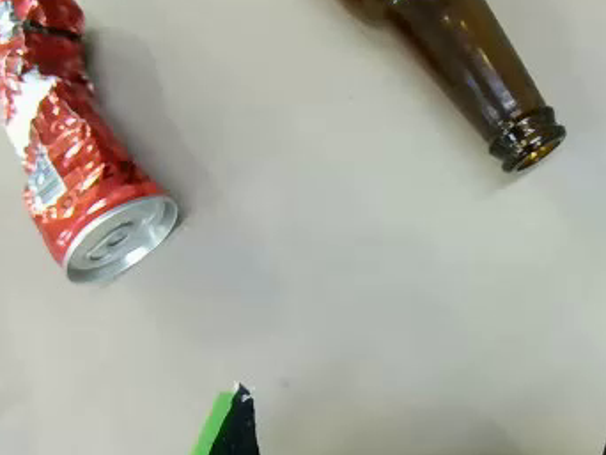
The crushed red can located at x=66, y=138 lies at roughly 241 mm from the camera.
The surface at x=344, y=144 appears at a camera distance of 255 mm.
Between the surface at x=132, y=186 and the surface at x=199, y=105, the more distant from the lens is the surface at x=199, y=105.
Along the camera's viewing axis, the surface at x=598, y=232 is 222 mm out.
